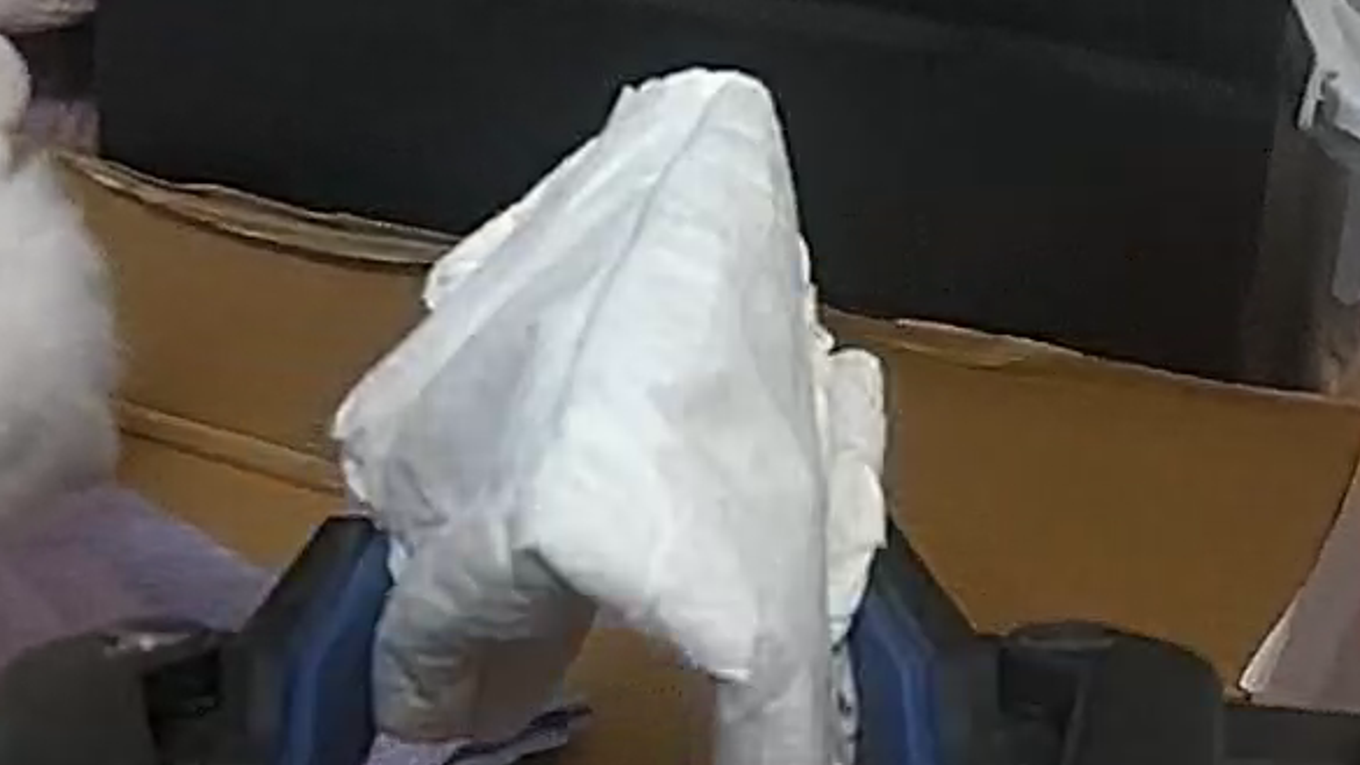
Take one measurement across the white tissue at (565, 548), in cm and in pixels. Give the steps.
Real size ≈ 3.5 cm
Opposite edges: (396, 549), (875, 547)
Apparent size = sqrt((875 - 396)^2 + (549 - 547)^2) = 479 px
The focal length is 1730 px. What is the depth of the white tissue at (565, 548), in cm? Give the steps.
Depth = focal length * real size / apparent size = 1730 * 3.5 / 479 = 12.6 cm
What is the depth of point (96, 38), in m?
0.382
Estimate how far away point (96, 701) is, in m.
0.087
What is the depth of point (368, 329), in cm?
36.5
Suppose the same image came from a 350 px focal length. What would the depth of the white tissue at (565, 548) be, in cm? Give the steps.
Depth = focal length * real size / apparent size = 350 * 3.5 / 479 = 2.6 cm
